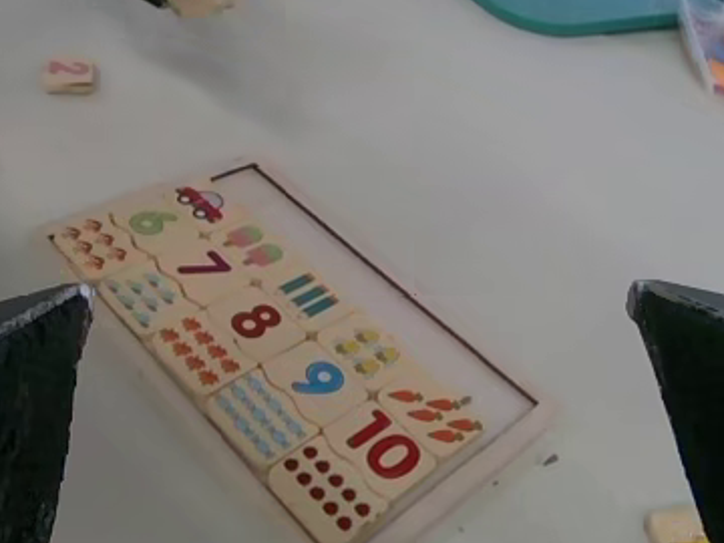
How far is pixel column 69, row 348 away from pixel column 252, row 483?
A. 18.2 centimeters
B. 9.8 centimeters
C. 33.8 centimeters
A.
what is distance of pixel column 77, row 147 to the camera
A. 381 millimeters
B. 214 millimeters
A.
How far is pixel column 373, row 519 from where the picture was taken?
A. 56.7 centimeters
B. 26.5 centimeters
B.
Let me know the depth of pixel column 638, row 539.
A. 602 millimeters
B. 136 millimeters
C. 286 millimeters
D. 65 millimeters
C.
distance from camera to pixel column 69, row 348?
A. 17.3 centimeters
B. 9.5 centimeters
B.
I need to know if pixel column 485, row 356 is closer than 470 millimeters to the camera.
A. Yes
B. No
A.
